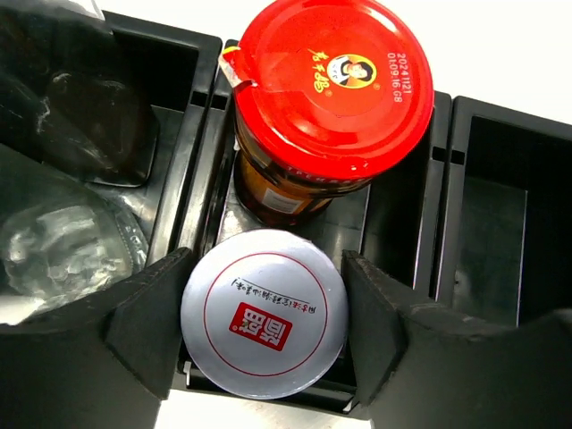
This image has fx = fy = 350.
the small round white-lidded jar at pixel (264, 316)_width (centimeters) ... 6.3
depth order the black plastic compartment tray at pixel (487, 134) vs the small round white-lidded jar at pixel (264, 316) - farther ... black plastic compartment tray
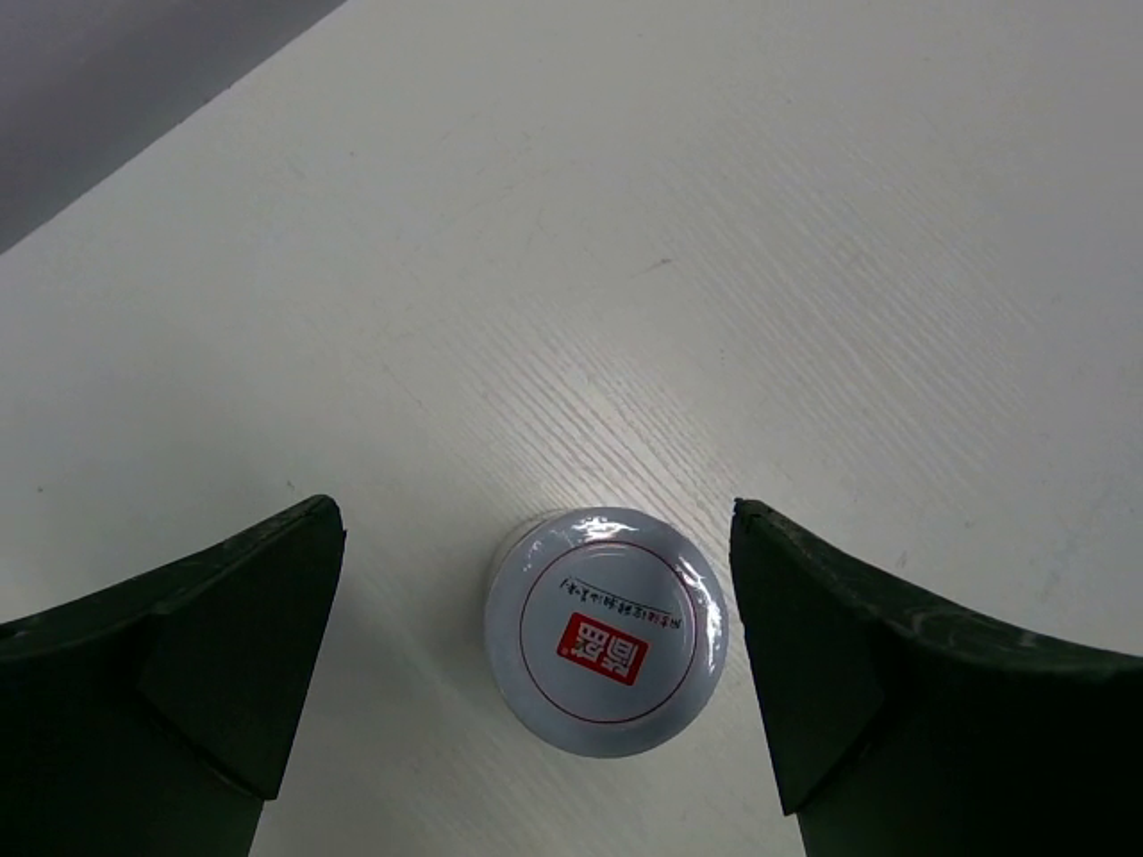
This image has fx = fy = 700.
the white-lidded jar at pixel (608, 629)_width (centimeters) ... 6.0
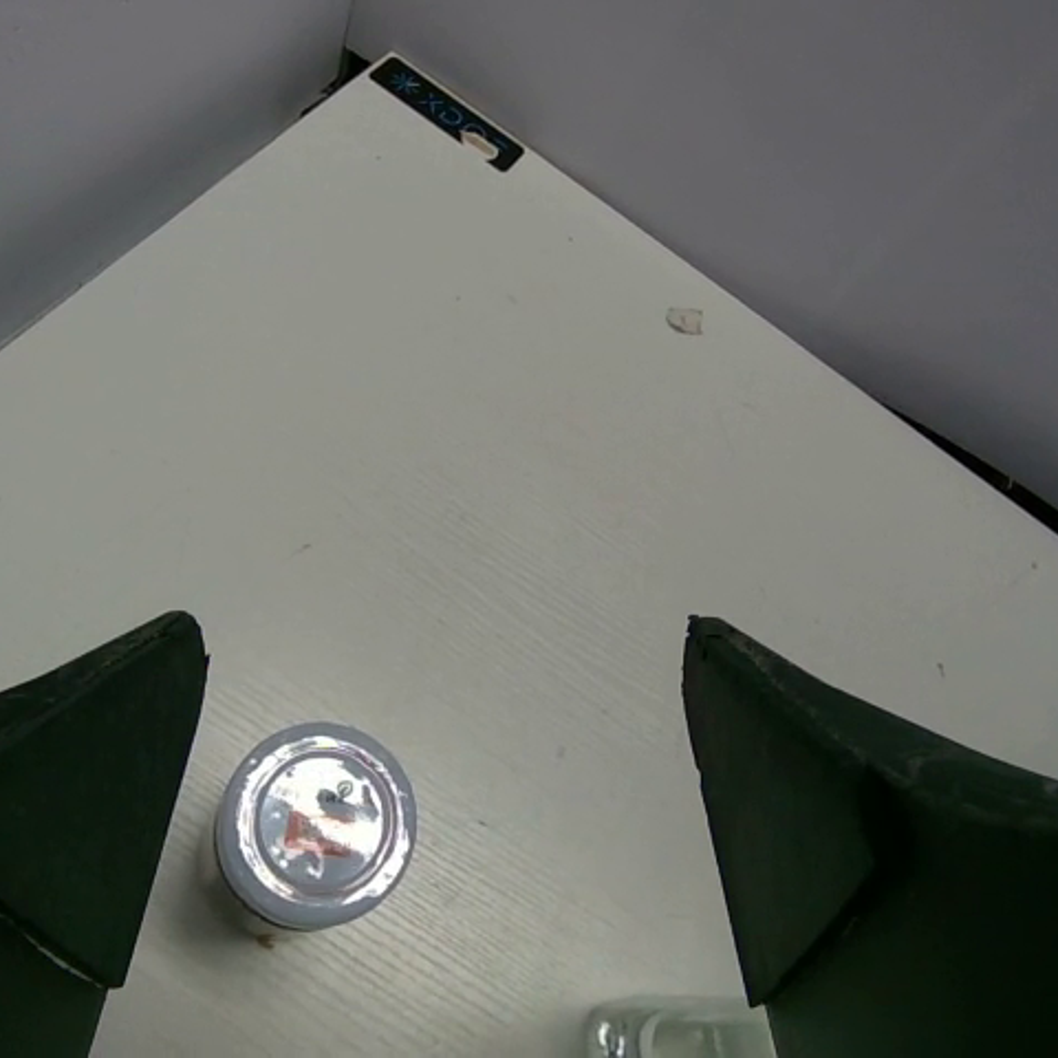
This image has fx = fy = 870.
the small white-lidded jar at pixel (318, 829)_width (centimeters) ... 6.0
